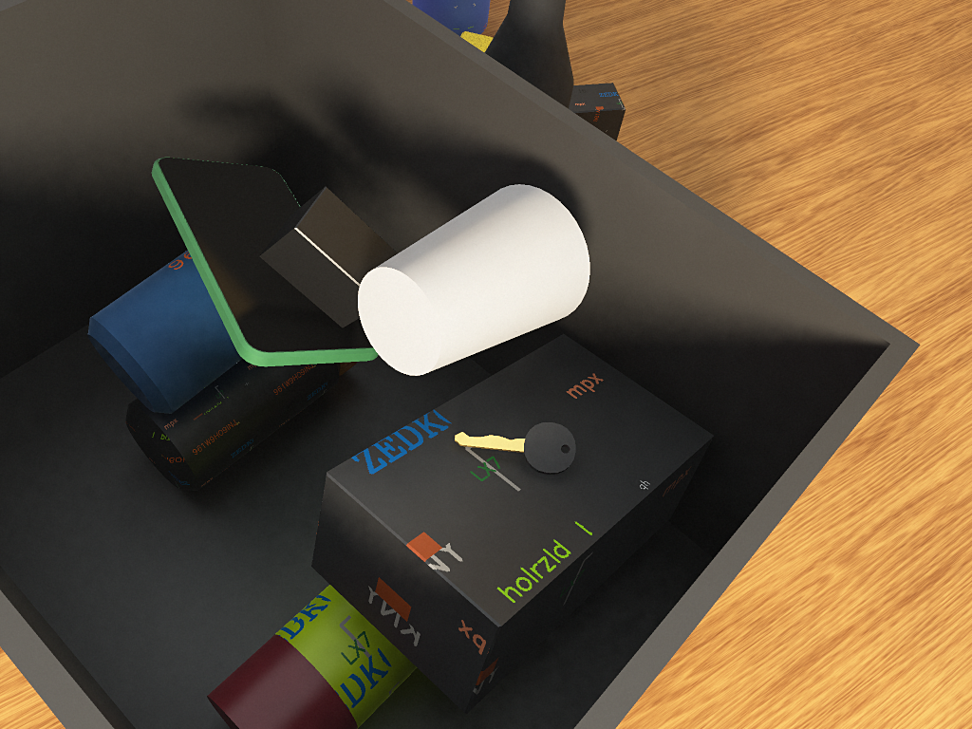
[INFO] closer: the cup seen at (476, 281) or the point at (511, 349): the cup seen at (476, 281)
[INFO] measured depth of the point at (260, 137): 0.584 metres
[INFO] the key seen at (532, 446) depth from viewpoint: 0.396 metres
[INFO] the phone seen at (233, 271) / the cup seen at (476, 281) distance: 0.119 metres
